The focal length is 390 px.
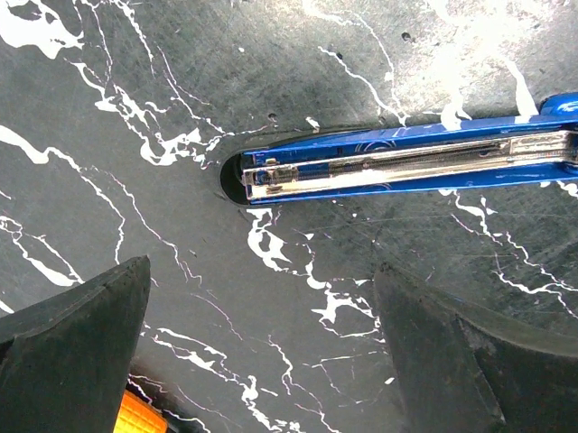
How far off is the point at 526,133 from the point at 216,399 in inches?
8.89

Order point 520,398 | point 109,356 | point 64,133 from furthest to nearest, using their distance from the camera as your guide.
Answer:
point 64,133 > point 109,356 > point 520,398

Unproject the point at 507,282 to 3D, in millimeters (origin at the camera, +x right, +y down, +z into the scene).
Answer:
(113, 34, 207)

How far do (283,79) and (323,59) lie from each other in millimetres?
19

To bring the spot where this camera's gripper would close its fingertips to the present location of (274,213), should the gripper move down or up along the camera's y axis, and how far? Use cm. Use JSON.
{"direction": "up", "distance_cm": 2.1}

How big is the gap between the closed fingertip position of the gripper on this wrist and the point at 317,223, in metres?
0.057

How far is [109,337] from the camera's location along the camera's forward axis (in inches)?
4.25

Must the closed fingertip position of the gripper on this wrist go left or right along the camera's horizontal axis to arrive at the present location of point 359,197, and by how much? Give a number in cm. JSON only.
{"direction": "right", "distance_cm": 4.5}

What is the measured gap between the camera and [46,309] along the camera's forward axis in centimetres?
8.9

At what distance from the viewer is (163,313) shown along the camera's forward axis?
22.3 centimetres

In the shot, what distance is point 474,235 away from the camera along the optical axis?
0.197 m

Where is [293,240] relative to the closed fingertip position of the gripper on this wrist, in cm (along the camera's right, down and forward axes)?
(1.3, -0.7, 5.3)

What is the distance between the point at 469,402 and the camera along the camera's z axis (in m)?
0.081

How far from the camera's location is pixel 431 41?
16.3 centimetres

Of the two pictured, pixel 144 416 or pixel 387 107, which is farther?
pixel 144 416

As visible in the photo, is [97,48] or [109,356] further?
[97,48]

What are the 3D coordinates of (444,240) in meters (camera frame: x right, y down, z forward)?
(0.077, 0.012, 0.199)

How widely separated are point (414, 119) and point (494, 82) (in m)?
0.035

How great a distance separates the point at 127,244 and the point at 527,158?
191 mm

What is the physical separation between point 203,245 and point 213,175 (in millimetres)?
40

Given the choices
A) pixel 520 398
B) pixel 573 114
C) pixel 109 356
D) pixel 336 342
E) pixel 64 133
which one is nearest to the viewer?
pixel 520 398

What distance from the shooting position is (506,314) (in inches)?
8.48

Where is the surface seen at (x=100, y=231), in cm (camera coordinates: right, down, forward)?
(-10.1, 0.8, 20.3)

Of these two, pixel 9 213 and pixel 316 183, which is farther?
pixel 9 213

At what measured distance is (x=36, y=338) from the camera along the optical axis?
0.240ft

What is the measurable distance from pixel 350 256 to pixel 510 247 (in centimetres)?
7.9

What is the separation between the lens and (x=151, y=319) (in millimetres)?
225
